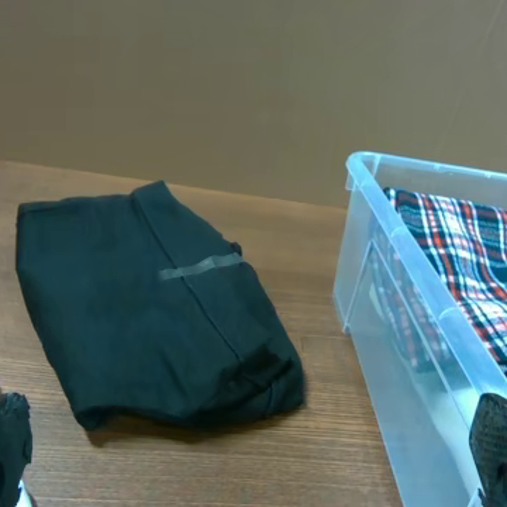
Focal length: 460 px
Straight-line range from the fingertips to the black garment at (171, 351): 0.207 m.
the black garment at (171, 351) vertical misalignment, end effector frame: Down by 0.113 m.
